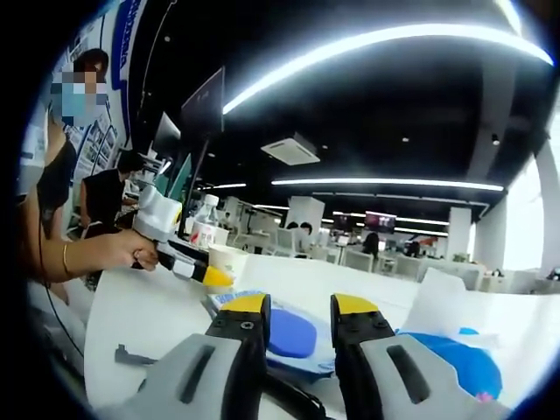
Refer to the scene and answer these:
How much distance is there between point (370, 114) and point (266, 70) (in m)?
1.640

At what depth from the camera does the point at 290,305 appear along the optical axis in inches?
11.21

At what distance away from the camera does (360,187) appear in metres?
4.813

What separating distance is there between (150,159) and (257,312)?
5.081 meters

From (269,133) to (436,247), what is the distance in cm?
510.0

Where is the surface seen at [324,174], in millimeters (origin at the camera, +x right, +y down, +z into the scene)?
(695, -1003, 4721)

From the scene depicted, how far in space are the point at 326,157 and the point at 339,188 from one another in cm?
137.2

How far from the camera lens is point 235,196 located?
5136 millimetres

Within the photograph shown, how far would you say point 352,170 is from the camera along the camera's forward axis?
4157mm

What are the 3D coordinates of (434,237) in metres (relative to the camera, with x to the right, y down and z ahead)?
(3.813, 0.680, 4.110)

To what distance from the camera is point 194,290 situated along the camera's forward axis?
271mm

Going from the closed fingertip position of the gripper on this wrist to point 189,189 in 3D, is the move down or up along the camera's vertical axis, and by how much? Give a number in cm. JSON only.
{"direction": "up", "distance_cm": 18.7}

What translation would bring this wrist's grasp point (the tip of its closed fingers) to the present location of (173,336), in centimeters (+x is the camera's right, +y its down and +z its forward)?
(-14.2, 7.5, 0.2)

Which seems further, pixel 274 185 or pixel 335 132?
pixel 274 185

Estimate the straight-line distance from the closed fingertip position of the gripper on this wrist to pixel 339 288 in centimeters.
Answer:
47.8

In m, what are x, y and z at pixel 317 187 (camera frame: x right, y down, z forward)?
(0.560, -0.722, 5.216)

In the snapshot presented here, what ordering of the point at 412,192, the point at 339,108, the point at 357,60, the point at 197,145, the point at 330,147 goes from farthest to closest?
1. the point at 412,192
2. the point at 330,147
3. the point at 339,108
4. the point at 357,60
5. the point at 197,145

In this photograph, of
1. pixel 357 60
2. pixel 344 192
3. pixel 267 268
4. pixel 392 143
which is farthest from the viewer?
pixel 344 192

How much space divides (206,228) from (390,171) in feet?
13.714

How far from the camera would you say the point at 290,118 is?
116.36 inches

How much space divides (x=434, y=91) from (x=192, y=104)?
2.599m

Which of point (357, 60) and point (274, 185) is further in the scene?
point (274, 185)

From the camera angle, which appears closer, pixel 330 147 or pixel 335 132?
pixel 335 132

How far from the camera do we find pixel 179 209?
0.809ft

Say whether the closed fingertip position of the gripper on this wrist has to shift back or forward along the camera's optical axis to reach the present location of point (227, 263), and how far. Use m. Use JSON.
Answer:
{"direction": "forward", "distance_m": 0.150}

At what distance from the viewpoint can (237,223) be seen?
15.649ft

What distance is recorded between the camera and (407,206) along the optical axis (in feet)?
15.409
